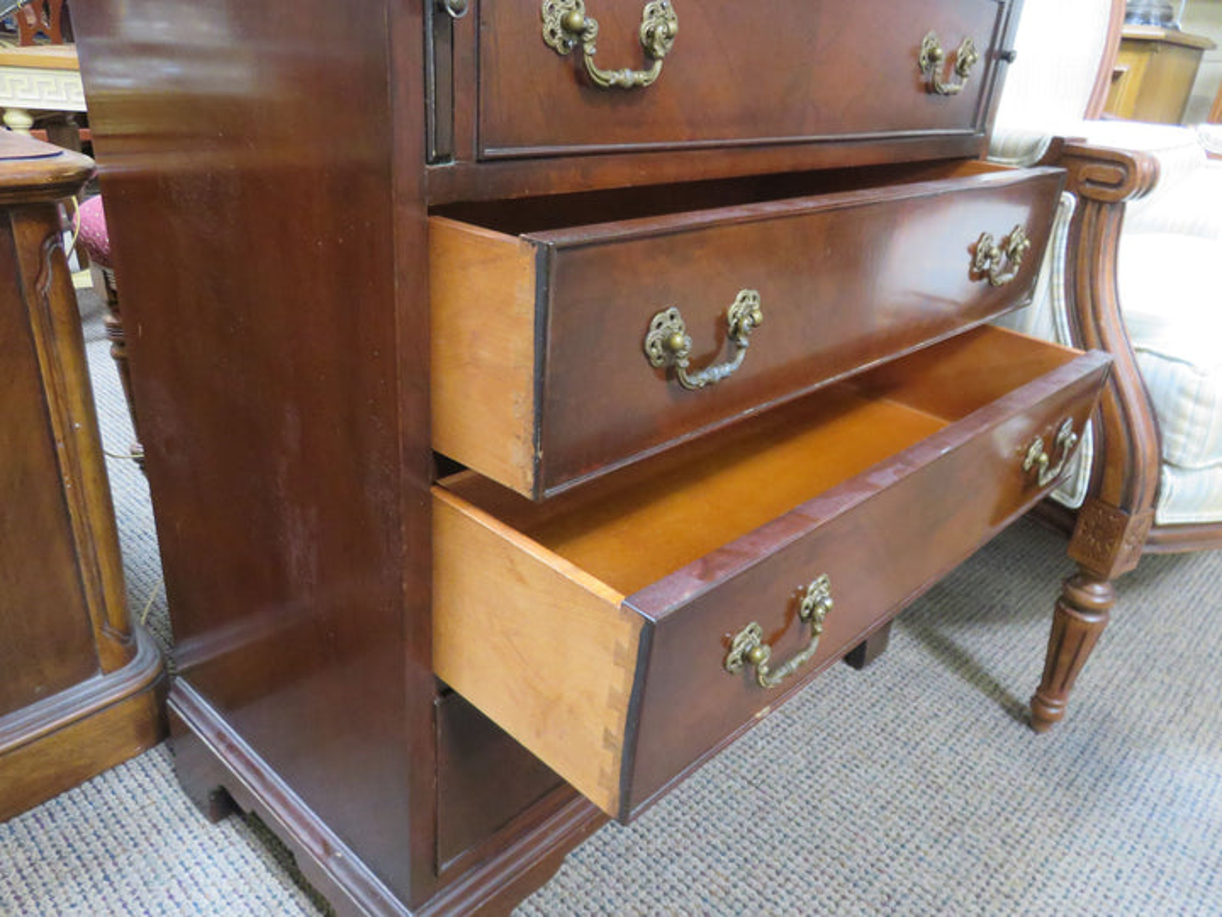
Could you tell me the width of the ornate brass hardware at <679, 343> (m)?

0.090

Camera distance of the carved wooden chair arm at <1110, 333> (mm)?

1425

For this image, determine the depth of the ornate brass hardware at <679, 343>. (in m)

0.948

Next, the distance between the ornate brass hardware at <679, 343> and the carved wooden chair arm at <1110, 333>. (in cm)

69.5

